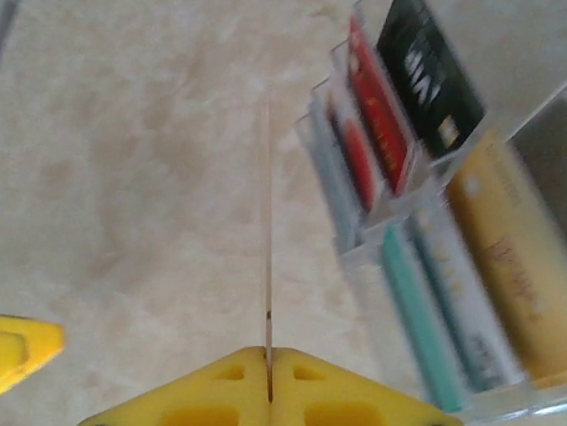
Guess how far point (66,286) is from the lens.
approximately 0.455 m
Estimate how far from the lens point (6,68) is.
approximately 0.631 m
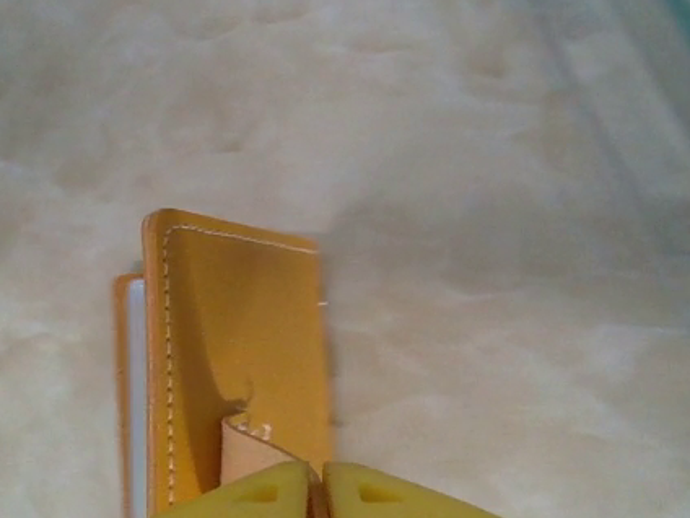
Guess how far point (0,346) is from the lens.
approximately 0.249 m
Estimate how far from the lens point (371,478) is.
approximately 0.084 m
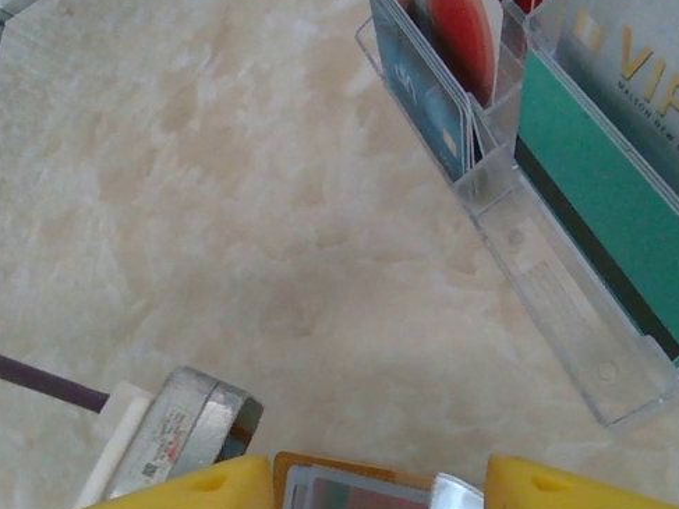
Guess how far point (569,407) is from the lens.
approximately 0.185 m
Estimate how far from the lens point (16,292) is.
approximately 0.459 m
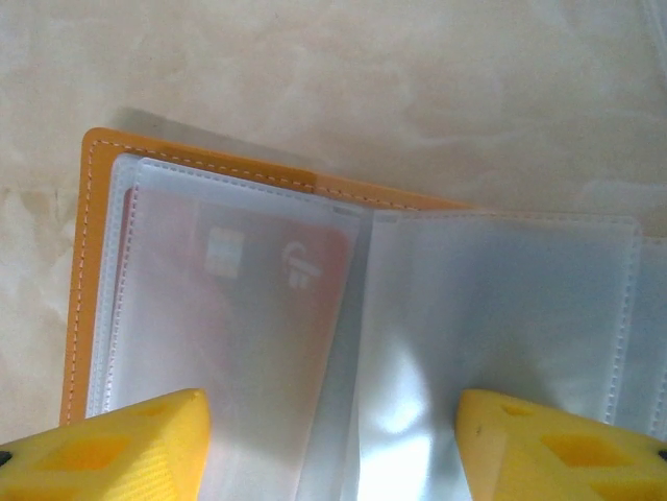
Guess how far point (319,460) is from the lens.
approximately 0.097 m
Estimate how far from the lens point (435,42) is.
approximately 0.087 m
